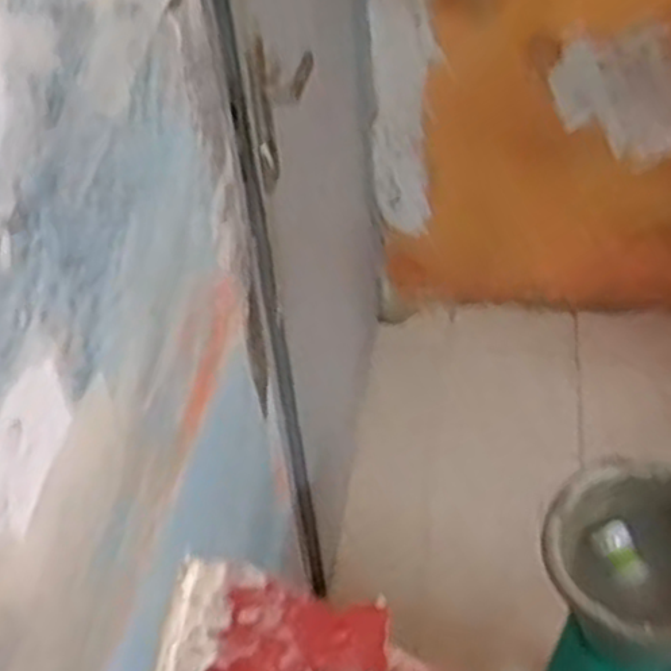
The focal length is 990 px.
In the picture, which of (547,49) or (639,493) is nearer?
(639,493)

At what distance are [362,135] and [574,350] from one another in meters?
0.73

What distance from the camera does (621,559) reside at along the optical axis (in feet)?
4.21

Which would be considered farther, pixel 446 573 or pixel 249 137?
pixel 446 573

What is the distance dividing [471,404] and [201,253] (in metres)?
1.25

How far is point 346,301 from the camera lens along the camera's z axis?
2.20 m

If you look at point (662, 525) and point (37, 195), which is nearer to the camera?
point (37, 195)

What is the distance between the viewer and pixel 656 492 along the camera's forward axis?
124.5 centimetres

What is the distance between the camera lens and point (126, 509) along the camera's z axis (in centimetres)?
95.5

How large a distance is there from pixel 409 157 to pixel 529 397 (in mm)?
617

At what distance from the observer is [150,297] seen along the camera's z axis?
957 mm

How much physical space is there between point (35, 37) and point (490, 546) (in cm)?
143.2

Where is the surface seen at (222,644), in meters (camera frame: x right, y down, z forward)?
(-0.053, 0.146, 0.485)

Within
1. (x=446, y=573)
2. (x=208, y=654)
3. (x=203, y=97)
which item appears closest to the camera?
(x=208, y=654)

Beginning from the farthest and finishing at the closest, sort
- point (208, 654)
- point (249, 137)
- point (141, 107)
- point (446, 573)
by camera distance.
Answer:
point (446, 573)
point (249, 137)
point (141, 107)
point (208, 654)

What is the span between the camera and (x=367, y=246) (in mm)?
2261

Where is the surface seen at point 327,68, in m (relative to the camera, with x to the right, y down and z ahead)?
(-0.015, -0.509, 1.850)

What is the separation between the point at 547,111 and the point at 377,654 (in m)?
1.92

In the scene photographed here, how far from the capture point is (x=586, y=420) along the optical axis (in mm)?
2213

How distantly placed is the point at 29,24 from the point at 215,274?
1.627 ft

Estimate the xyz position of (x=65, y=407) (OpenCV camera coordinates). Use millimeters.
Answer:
(-213, 55, 798)

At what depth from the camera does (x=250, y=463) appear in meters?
1.34

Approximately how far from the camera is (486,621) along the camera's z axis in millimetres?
1912
